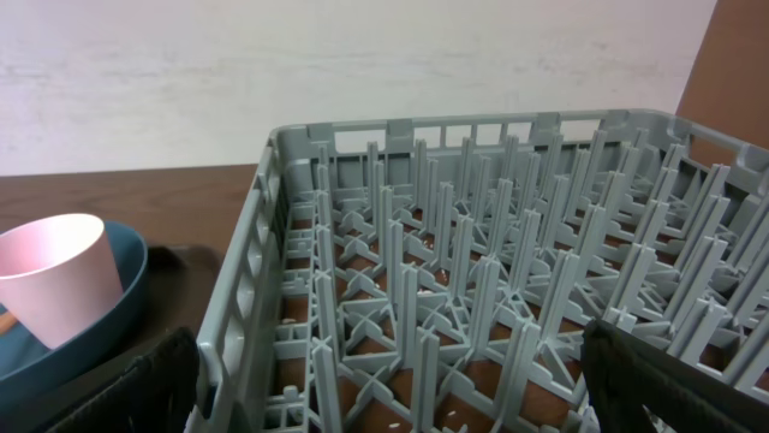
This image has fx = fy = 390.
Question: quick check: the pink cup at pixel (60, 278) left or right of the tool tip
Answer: left

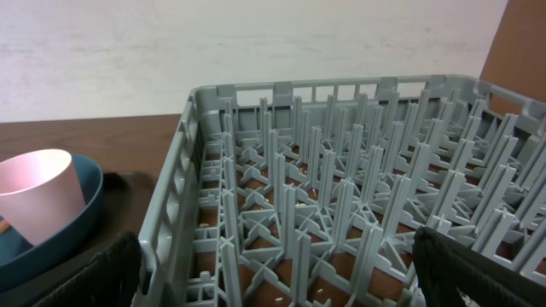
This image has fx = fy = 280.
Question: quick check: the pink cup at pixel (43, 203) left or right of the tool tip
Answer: left

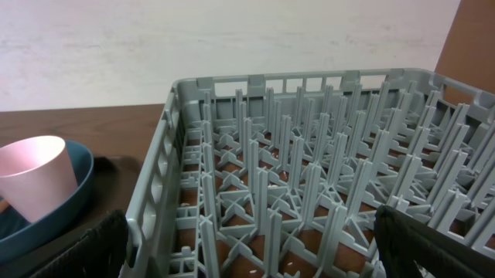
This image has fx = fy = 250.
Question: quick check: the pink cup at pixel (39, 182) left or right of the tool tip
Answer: left

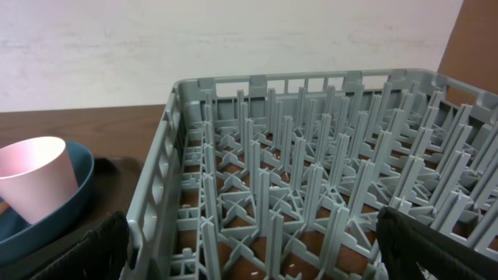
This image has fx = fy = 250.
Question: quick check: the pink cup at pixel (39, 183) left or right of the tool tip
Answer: left

